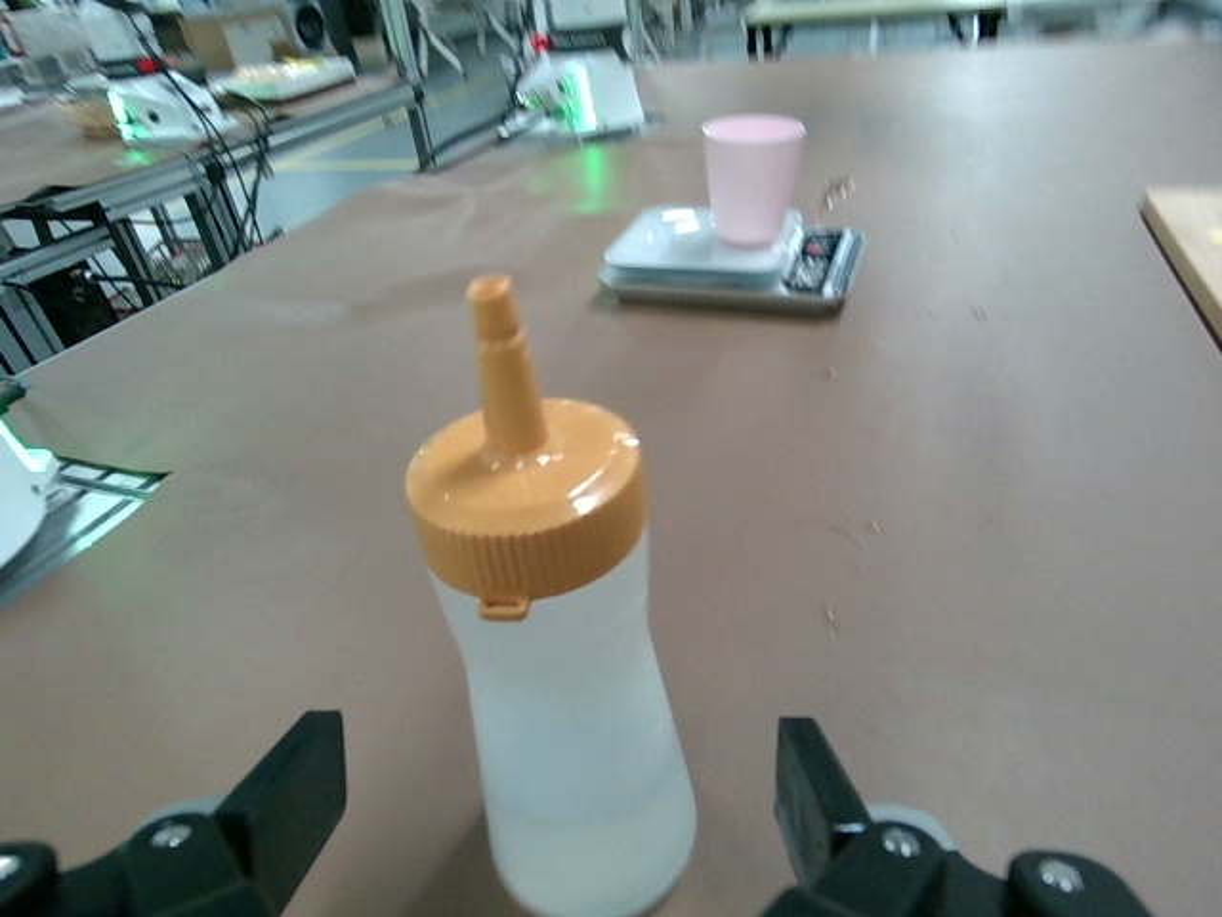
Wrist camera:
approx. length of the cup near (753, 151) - 10.6 cm.
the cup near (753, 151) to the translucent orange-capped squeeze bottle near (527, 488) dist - 47.1 cm.
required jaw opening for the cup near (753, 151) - 6.8 cm.
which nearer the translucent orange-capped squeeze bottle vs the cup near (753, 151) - The translucent orange-capped squeeze bottle.
